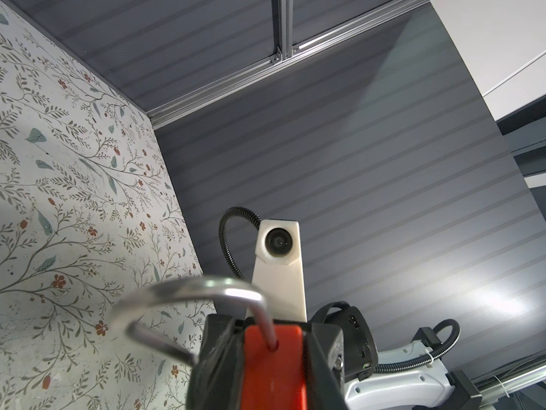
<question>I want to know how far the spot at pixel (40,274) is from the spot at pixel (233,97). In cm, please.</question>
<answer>around 66.2 cm</answer>
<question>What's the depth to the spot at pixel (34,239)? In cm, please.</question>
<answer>around 27.2 cm</answer>
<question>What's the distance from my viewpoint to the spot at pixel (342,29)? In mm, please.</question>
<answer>around 750 mm</answer>
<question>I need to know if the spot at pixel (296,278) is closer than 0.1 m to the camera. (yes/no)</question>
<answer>no</answer>
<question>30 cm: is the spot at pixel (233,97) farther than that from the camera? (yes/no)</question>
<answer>yes</answer>
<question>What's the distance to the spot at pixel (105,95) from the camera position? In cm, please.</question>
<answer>around 53.6 cm</answer>
